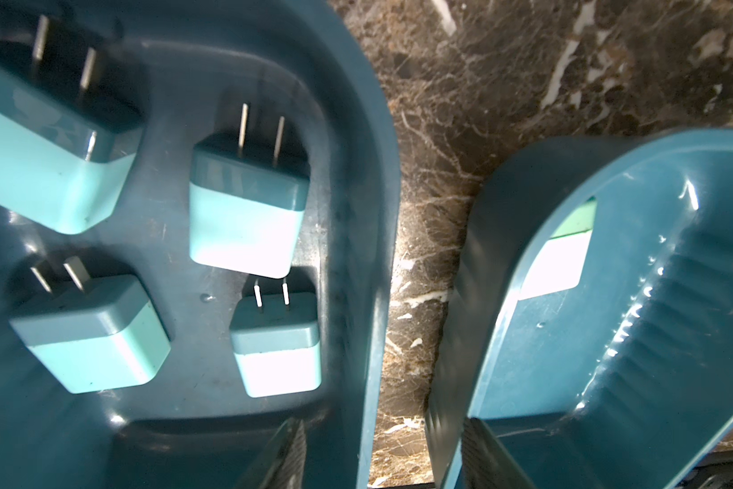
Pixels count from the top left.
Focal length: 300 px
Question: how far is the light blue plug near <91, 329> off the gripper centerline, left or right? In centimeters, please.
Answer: 12.2 to the left

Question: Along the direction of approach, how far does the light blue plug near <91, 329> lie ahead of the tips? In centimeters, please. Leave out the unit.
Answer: 3.9

